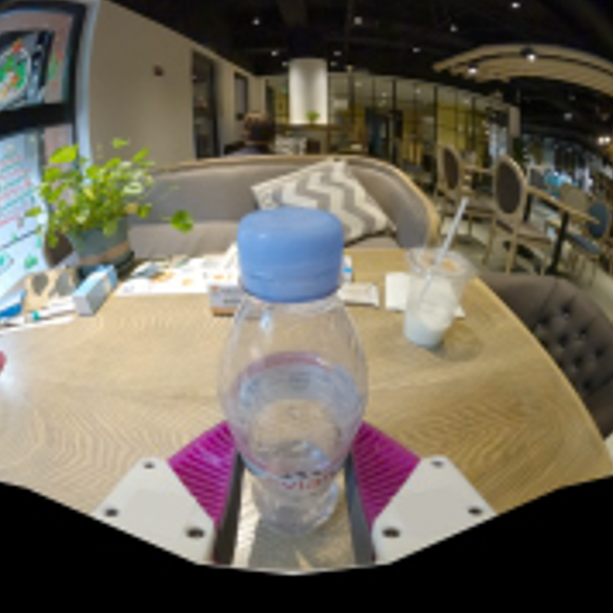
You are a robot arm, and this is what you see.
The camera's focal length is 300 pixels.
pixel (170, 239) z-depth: 1.24 m.
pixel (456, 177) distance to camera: 2.37 m.
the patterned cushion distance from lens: 1.21 m.
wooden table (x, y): (98, 366)
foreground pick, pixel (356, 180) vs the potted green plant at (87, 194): The potted green plant at (87, 194).
